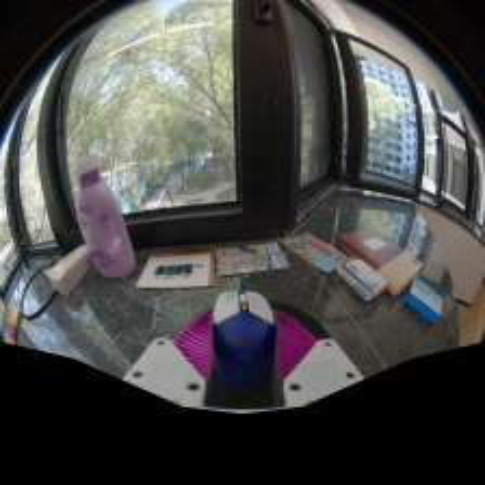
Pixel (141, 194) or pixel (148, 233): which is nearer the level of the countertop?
pixel (148, 233)
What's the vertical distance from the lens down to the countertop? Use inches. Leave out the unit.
9.7
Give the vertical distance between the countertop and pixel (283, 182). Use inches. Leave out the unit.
5.7
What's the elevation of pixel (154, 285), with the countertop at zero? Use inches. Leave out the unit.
0.0
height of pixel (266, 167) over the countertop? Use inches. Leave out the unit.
7.2
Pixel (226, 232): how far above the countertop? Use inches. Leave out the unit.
1.2
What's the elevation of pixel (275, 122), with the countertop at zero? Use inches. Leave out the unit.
11.2
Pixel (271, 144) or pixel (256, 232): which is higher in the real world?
pixel (271, 144)
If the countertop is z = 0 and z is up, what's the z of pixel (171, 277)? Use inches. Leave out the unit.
0.0
